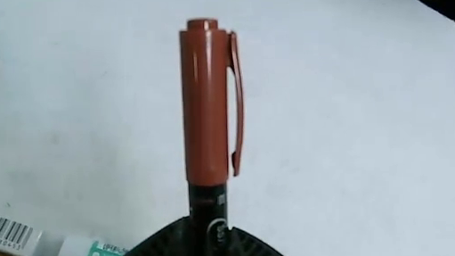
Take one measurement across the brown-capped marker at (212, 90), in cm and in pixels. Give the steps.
Real span ≈ 4.4 cm
Edge pixels: (209, 19), (217, 186)
Span in pixels = √((217 - 209)² + (186 - 19)²) = 167 px
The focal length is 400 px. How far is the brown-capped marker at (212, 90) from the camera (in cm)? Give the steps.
Distance from the camera = focal length × real span / span in pixels = 400 × 4.4 / 167 = 10.5 cm
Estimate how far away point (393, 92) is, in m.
0.293
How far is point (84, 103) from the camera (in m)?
0.231
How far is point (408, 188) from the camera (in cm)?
26.4
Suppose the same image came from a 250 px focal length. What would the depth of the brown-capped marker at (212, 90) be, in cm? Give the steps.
Distance from the camera = focal length × real span / span in pixels = 250 × 4.4 / 167 = 6.6 cm
